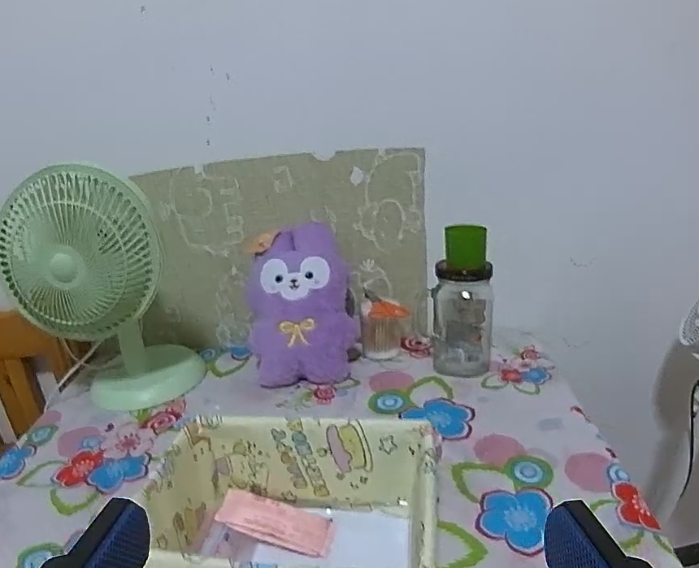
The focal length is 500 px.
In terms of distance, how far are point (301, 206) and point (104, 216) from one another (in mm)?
289

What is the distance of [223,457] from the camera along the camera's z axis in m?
0.38

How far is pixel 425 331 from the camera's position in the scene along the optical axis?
2.444ft

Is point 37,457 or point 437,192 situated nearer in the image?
point 37,457

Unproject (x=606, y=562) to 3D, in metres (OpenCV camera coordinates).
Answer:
(0.050, 0.051, 0.076)

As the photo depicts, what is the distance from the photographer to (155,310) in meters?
0.74

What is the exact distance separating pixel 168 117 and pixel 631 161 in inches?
26.65

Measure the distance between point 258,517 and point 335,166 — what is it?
18.77 inches

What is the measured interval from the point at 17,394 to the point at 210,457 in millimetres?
615

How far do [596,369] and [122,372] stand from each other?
2.438 ft

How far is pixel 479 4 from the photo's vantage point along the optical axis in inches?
23.84

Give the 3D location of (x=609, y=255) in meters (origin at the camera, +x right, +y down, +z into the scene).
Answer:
(0.401, -0.056, 0.705)

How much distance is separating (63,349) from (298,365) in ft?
1.36

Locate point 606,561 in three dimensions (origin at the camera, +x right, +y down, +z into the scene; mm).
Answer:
(50, 51, 76)

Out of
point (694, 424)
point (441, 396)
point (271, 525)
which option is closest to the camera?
point (271, 525)

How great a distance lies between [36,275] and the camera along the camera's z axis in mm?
482

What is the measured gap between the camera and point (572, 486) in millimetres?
394

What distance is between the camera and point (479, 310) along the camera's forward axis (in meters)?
0.59

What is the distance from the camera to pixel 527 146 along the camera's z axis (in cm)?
66.5

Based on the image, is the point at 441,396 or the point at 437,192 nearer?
the point at 441,396

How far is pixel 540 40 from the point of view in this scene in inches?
24.29

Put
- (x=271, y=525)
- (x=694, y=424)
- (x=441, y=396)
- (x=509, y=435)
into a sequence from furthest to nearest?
(x=694, y=424)
(x=441, y=396)
(x=509, y=435)
(x=271, y=525)

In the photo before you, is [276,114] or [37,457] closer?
[37,457]
